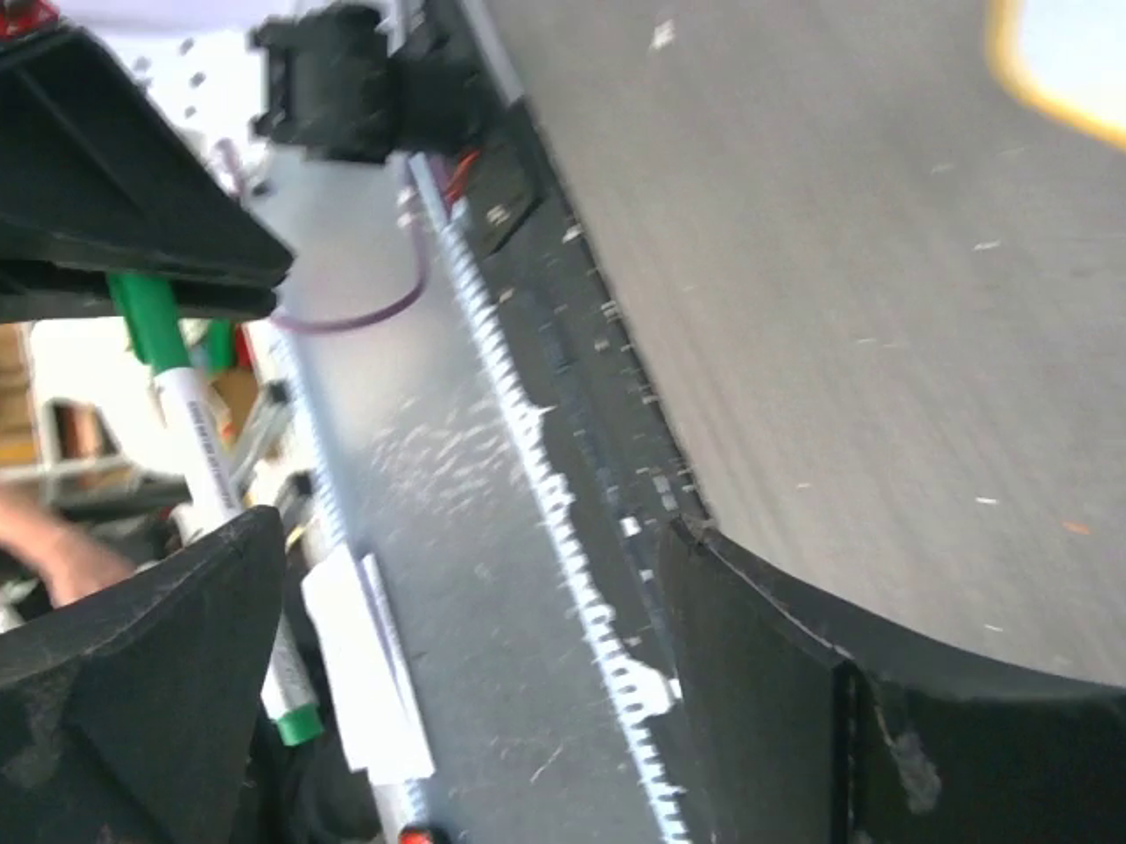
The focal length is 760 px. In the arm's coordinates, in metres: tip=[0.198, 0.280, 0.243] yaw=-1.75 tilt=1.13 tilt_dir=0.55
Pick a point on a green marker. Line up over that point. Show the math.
Green marker: at (141, 294)
Spot straight below the gripper: (988, 430)
Gap right in the picture ≈ -0.100 m
Gap up in the picture ≈ 0.048 m
Picture right, in the arm's axes = (cos(yaw), sin(yaw)) = (cos(-1.75), sin(-1.75)) = (-0.178, -0.984)
Picture up, in the arm's axes = (-sin(yaw), cos(yaw)) = (0.984, -0.178)
Move = gap right × picture right + gap up × picture up = -0.100 × (-0.178, -0.984) + 0.048 × (0.984, -0.178) = (0.065, 0.090) m
New position = tip + move = (0.198, 0.280) + (0.065, 0.090) = (0.263, 0.370) m
Distance to move = √(0.065² + 0.090²) = 0.111 m
Lined up before the move (within 0.02 m)? 0.111 ≥ 0.02, so no
